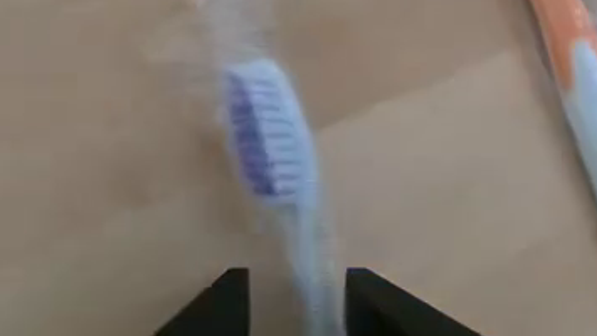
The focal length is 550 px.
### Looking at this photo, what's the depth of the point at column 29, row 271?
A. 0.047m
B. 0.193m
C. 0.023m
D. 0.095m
D

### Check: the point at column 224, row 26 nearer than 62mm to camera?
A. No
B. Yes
A

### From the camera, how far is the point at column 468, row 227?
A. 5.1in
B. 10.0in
A

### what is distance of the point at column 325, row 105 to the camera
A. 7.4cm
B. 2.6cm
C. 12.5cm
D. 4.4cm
C

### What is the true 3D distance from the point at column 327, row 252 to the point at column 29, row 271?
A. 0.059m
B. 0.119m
A

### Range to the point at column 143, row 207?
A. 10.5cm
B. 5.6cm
A

